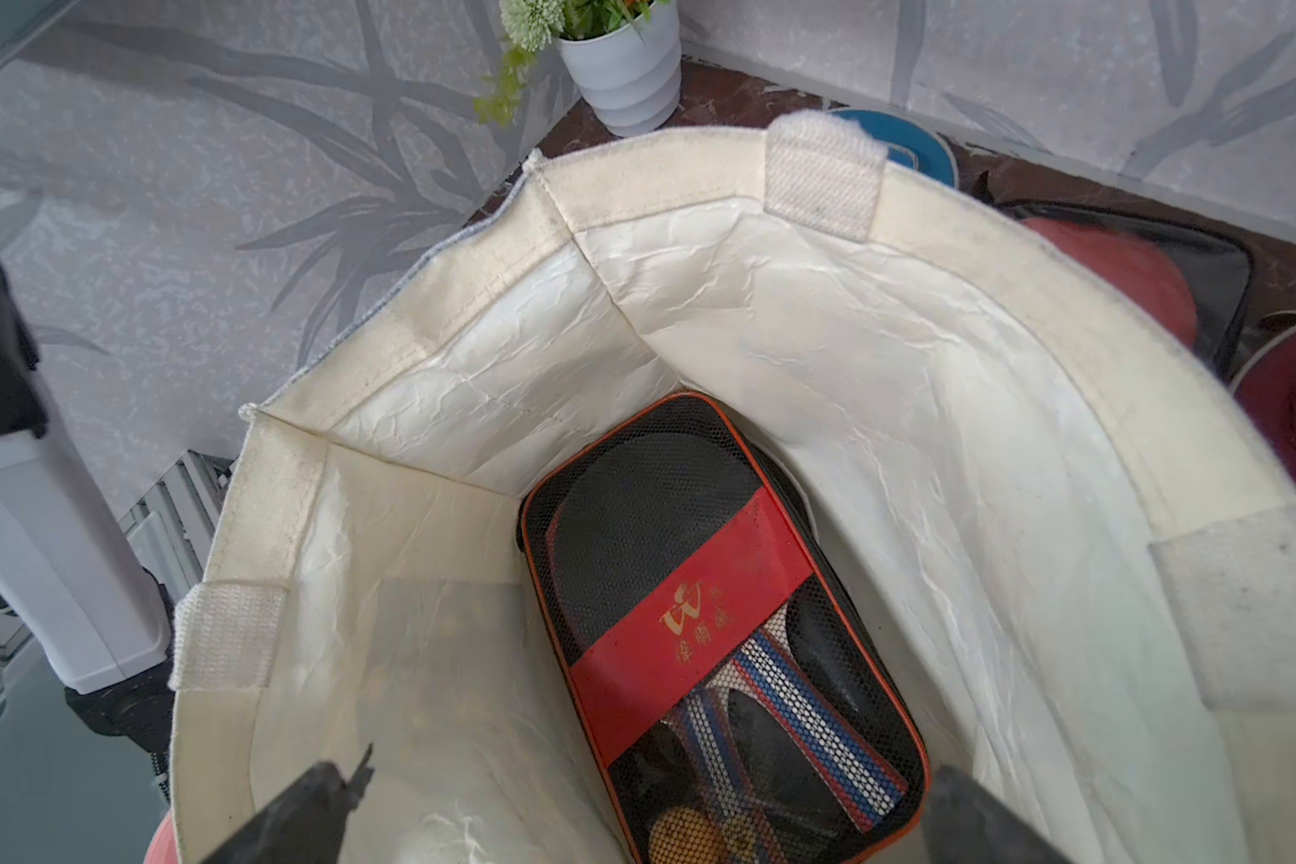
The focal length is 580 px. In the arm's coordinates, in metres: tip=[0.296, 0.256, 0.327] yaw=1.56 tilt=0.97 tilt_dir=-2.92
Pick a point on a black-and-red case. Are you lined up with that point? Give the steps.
Black-and-red case: at (758, 750)
Spot straight below the gripper: (778, 781)
Gap right in the picture ≈ -0.009 m
Gap up in the picture ≈ 0.014 m
Picture right, in the arm's axes = (cos(yaw), sin(yaw)) = (cos(1.56), sin(1.56)) = (0.011, 1.000)
Picture up, in the arm's axes = (-sin(yaw), cos(yaw)) = (-1.000, 0.011)
Move = gap right · picture right + gap up · picture up = -0.009 · (0.011, 1.000) + 0.014 · (-1.000, 0.011) = (-0.014, -0.009) m
New position = tip + move = (0.296, 0.256) + (-0.014, -0.009) = (0.282, 0.247) m
Length of the move = √((-0.014)² + (-0.009)²) = 0.017 m
Lined up (within 0.02 m)? 0.017 < 0.02, so yes
